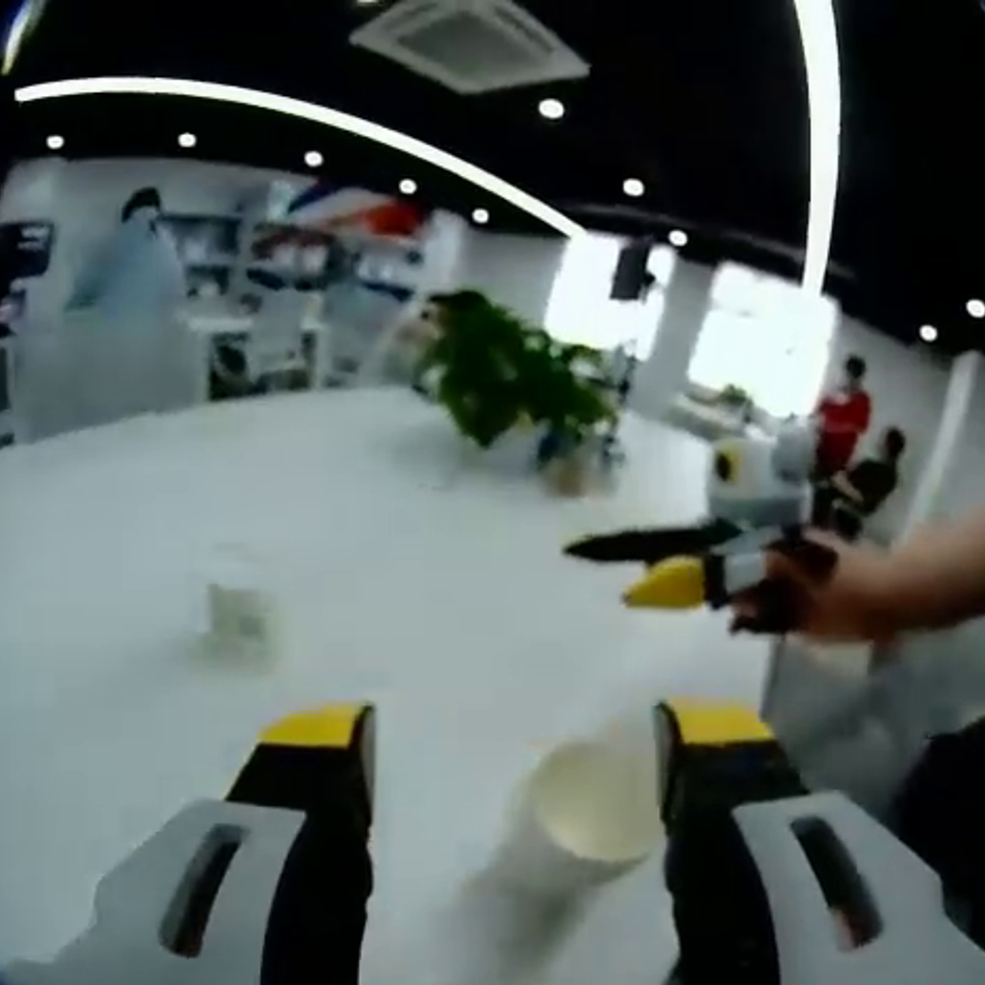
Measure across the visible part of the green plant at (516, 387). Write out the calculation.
Physical size ~ 33.7 cm
Opposite edges: (431, 345), (595, 426)
Size in pixels = sqrt((595 - 431)**2 + (426 - 345)**2) = 183 px
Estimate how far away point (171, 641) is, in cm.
30.4
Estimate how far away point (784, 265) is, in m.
3.839
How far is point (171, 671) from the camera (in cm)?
27.8
